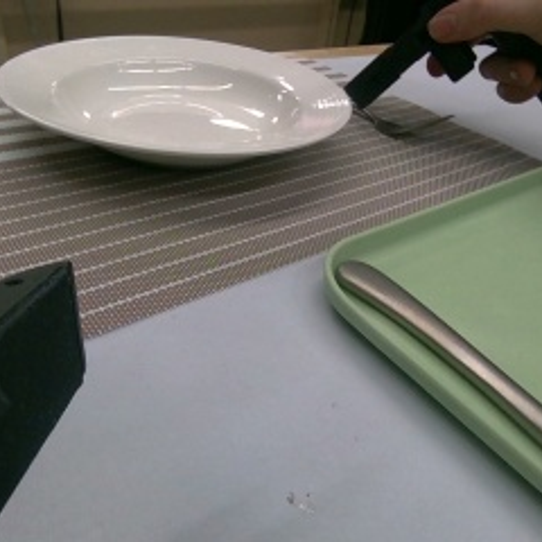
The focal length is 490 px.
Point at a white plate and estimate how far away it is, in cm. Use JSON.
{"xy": [165, 95], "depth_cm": 35.2}
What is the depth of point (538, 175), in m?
0.32
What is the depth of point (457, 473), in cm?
15.2
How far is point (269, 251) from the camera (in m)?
0.23
